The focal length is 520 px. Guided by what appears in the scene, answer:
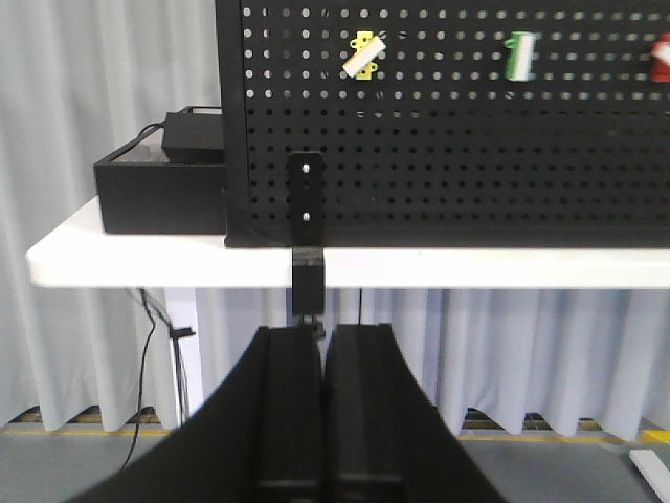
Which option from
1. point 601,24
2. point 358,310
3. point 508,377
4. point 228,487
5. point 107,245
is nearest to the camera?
point 228,487

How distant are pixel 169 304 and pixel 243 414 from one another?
2.392ft

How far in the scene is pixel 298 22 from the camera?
42.6 cm

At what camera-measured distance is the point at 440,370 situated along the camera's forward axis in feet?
4.513

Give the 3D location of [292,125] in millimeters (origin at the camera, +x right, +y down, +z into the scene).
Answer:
(-27, -91, 455)

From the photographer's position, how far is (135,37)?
112.0 centimetres

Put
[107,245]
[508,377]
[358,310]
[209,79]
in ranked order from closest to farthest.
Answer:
1. [107,245]
2. [209,79]
3. [358,310]
4. [508,377]

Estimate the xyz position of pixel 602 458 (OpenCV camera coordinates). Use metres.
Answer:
(0.738, 0.608, 1.372)

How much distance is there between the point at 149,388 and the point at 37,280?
3.398 feet

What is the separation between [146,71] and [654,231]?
1.028 m

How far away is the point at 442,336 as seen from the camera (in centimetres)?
134.2

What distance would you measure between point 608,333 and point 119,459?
130.7 centimetres

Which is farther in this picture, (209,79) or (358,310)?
(358,310)

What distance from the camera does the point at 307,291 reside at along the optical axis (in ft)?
1.556

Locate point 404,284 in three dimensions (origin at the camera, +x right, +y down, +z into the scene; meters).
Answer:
(0.075, 0.052, 0.476)

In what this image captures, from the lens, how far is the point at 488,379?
1409mm

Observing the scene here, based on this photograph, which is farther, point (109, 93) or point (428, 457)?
point (109, 93)

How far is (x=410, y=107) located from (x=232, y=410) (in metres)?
0.402

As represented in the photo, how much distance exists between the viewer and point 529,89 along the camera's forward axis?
450 millimetres

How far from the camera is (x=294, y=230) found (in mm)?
484

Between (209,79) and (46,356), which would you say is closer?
(209,79)

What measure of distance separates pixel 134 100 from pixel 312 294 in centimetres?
87.0

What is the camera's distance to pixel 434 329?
134.0 centimetres
